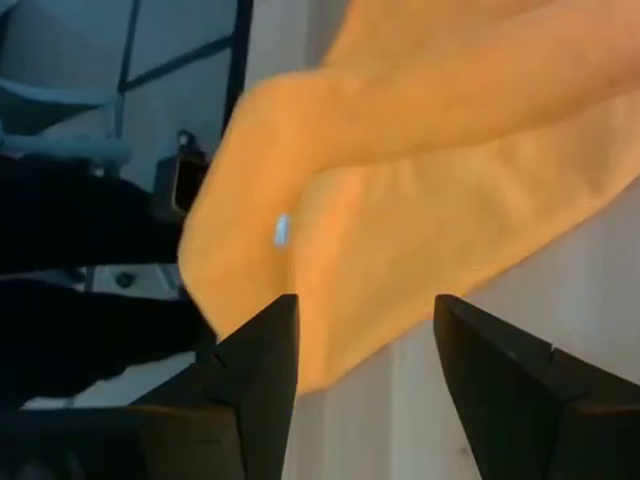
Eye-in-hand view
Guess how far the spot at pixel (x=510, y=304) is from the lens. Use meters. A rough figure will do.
Estimated at 0.22 m.
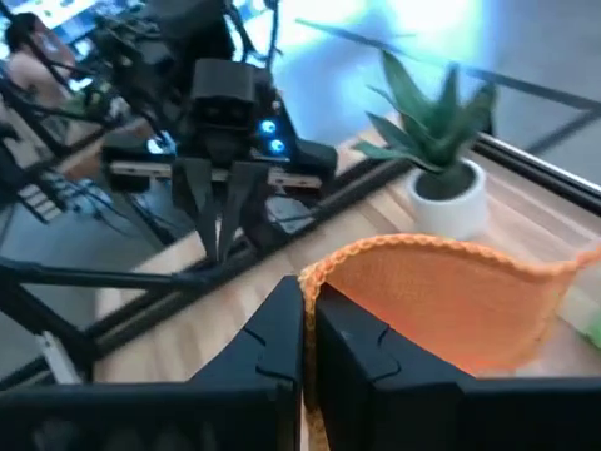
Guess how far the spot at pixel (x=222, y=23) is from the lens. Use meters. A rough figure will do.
Estimated at 0.30 m.
